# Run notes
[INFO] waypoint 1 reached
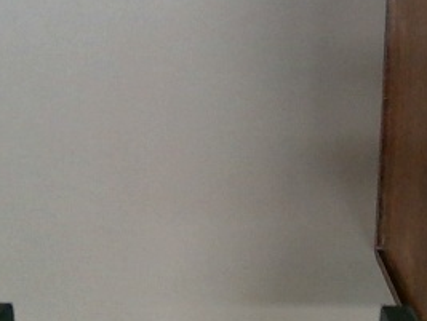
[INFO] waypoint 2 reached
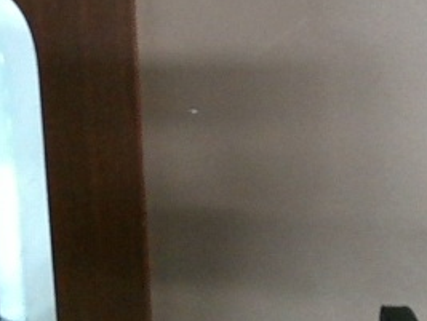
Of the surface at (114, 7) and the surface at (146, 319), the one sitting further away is the surface at (146, 319).
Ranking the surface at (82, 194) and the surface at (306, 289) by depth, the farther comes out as the surface at (306, 289).
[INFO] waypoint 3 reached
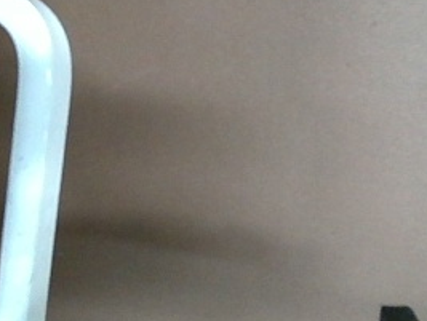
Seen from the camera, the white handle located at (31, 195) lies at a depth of 132 millimeters.
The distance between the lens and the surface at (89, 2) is 272 millimeters.
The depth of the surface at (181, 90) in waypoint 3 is 271 millimeters.
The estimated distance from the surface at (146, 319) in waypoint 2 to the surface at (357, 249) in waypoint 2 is 110 millimeters.
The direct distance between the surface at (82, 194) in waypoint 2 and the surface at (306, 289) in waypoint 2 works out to 112 millimeters.
